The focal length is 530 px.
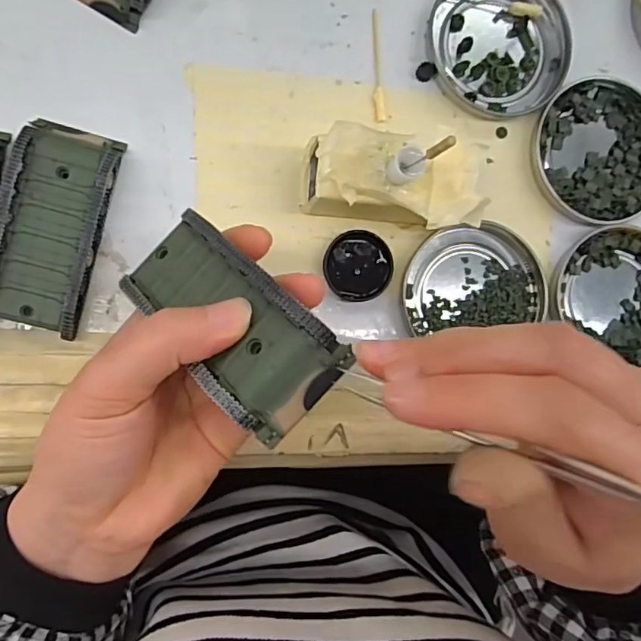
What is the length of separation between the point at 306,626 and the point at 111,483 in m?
0.103

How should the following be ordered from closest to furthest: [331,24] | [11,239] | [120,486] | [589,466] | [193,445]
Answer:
1. [589,466]
2. [120,486]
3. [193,445]
4. [11,239]
5. [331,24]

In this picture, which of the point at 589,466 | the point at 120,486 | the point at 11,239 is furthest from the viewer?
the point at 11,239

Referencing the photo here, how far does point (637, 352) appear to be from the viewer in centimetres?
30.4

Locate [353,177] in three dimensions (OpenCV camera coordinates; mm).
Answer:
(14, -66, 251)

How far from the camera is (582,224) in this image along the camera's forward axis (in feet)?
1.001

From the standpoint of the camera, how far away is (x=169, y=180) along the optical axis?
0.866 feet

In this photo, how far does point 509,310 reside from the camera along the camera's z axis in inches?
11.55

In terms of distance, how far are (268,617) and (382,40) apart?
0.944 feet

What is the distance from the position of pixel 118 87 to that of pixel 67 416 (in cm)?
17.4

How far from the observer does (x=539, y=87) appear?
30.7 cm

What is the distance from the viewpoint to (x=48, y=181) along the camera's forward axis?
0.241 m

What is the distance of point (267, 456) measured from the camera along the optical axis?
0.884 feet

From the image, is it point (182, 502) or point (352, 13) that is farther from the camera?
point (352, 13)

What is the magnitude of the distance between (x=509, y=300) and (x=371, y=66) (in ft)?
0.475

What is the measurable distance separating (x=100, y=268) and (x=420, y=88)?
7.61 inches

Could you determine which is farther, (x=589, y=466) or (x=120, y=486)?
(x=120, y=486)

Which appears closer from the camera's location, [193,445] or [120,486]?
[120,486]

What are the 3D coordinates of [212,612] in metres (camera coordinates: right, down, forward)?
(-0.046, 0.123, 0.218)

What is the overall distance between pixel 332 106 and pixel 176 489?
8.11 inches

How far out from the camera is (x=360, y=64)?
0.289 meters

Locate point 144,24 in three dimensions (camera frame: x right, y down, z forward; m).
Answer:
(-0.088, -0.147, 0.266)

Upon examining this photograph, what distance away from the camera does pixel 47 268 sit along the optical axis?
0.242 meters
